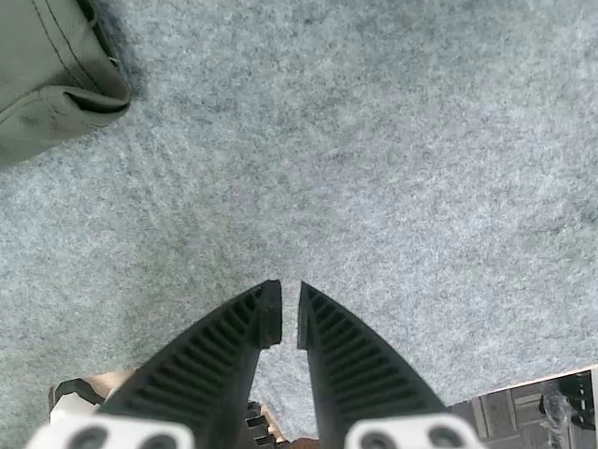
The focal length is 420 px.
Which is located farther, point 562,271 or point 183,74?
point 562,271

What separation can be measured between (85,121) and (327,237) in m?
0.125

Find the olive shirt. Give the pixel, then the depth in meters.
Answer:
[47,84], 0.194 meters

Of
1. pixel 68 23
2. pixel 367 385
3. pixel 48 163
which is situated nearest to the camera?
pixel 367 385

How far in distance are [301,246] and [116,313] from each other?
11.2 cm

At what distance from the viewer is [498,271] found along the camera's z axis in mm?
234

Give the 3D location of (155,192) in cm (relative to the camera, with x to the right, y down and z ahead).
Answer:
(-7.7, -1.7, 21.4)

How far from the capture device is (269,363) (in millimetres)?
255

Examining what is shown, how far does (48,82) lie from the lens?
0.194m

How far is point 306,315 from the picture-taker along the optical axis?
12.0 centimetres

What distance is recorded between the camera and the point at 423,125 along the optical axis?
20.3 cm

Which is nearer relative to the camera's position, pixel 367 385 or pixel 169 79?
pixel 367 385

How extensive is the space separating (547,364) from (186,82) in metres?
0.260

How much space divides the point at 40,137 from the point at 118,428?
16.9 centimetres

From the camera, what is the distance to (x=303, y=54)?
0.190 m

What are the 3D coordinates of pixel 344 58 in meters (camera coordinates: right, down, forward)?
(0.016, -0.075, 0.191)

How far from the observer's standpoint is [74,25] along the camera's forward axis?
18.4cm

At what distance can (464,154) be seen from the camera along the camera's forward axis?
209mm
